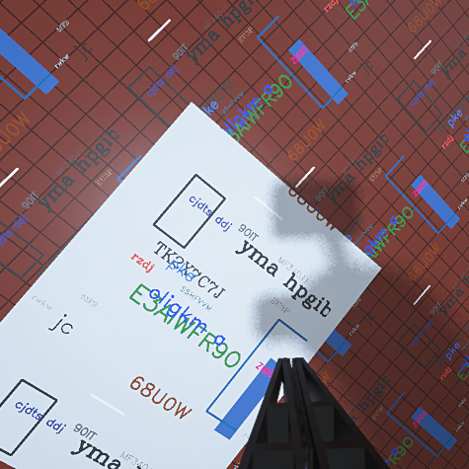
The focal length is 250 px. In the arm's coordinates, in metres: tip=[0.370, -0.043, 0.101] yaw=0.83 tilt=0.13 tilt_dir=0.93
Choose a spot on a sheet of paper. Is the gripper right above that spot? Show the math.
Sheet of paper: pixel (162, 317)
Going straight down, the gripper lands at: (262, 295)
Offset right in the image ≈ -0.080 m
Offset up in the image ≈ -0.013 m
Image right, in the arm's axes = (cos(yaw), sin(yaw)) = (cos(0.83), sin(0.83)) = (0.675, 0.738)
Image up, in the arm's axes = (-sin(yaw), cos(yaw)) = (-0.738, 0.675)
Move = offset right × image right + offset up × image up = -0.080 × (0.675, 0.738) + (-0.013) × (-0.738, 0.675) = (-0.044, -0.068) m
Target = tip + move = (0.370, -0.043) + (-0.044, -0.068) = (0.326, -0.111) m
Length of the move = √((-0.044)² + (-0.068)²) = 0.081 m
Lined up (within 0.02 m)? 0.081 ≥ 0.02, so no
